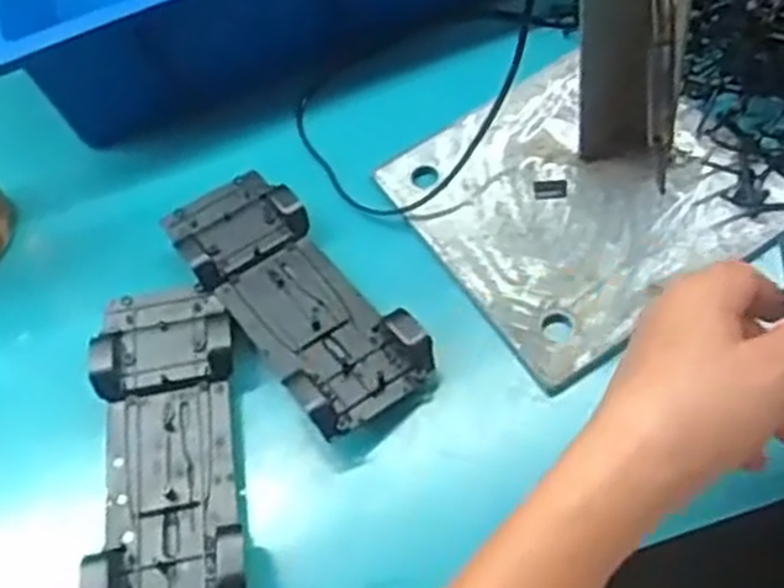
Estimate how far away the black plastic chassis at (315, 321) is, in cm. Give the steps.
Edge pixels: (214, 189), (394, 407)
Real span ≈ 16.9 cm
Apparent span = √((394 − 214)² + (407 − 189)²) = 283 px
Focal length ≈ 890 px
Depth = focal length × real span / apparent span = 890 × 16.9 / 283 = 53.1 cm
